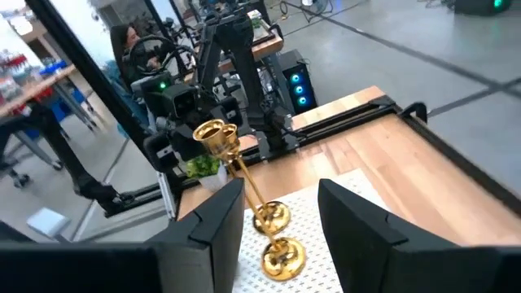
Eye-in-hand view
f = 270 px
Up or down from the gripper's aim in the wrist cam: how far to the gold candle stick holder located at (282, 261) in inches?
down 9.1 in

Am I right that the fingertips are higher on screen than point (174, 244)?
yes

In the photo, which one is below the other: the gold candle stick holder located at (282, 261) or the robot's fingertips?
the gold candle stick holder located at (282, 261)

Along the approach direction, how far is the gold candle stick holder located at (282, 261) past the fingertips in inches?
about 7.8 in

